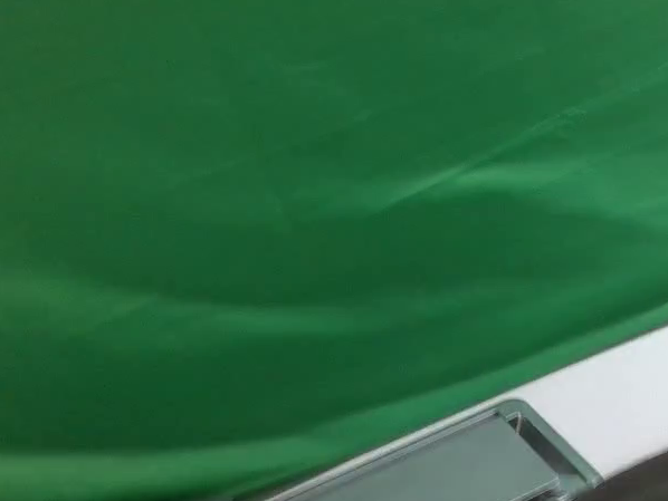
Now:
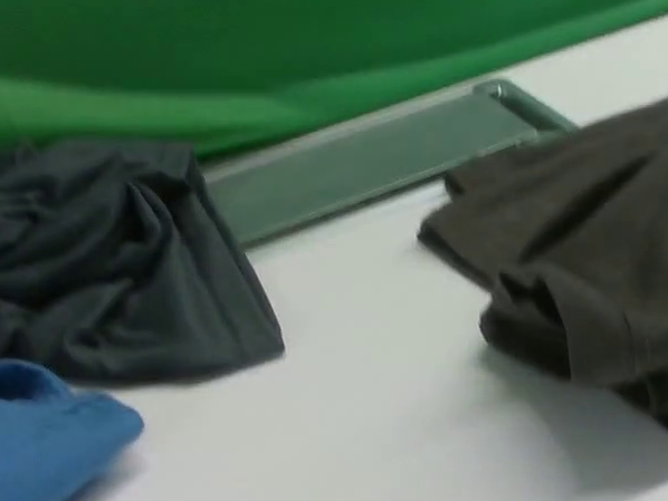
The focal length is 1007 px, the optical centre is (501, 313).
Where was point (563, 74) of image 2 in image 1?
[578, 394]
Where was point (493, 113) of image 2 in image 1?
[514, 447]
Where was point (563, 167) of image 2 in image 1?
out of view
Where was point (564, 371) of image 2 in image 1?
out of view
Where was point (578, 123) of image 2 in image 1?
[599, 471]
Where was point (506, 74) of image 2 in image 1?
[523, 393]
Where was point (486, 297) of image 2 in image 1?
out of view
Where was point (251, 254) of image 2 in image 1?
out of view
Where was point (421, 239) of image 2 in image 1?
out of view
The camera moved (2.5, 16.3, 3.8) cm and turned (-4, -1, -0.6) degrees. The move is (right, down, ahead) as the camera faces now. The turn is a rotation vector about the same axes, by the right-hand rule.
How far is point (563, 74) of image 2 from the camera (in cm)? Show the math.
Match in image 1: (578, 394)
Lens distortion: small
With the camera's turn undone = (578, 394) rotated by (4, 1, 0.6) degrees = (595, 324)
Parallax in y = 324 - 74 = 250 px
Pixels from centre = 324 - 313 = 11 px
Depth = (focal length × move down - pixels from centre × move ahead) / parallax = (1007 × 16.3 - 11 × 3.8) / 250 = (16414.1 - 41.8) / 250 = 16372.3 / 250 = 65.5 cm
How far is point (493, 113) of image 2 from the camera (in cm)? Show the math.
Match in image 1: (514, 447)
Lens distortion: small
With the camera's turn undone = (514, 447) rotated by (4, 1, 0.6) degrees = (530, 376)
Parallax in y = 376 - 113 = 263 px
Pixels from centre = 376 - 313 = 63 px
Depth = (focal length × move down - pixels from centre × move ahead) / parallax = (1007 × 16.3 - 63 × 3.8) / 263 = (16414.1 - 239.4) / 263 = 16174.7 / 263 = 61.5 cm
